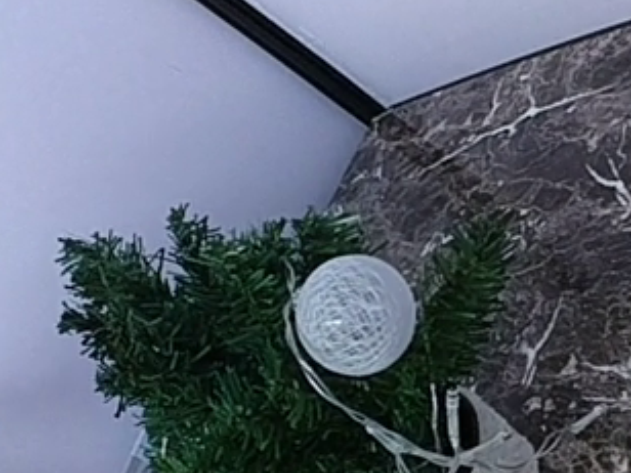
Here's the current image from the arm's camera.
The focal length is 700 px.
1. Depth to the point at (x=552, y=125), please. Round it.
61cm.
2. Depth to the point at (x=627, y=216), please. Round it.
46cm.
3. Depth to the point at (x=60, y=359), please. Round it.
81cm.
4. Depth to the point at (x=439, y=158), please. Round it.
76cm.
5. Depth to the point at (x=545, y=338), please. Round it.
47cm.
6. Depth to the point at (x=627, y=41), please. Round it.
58cm.
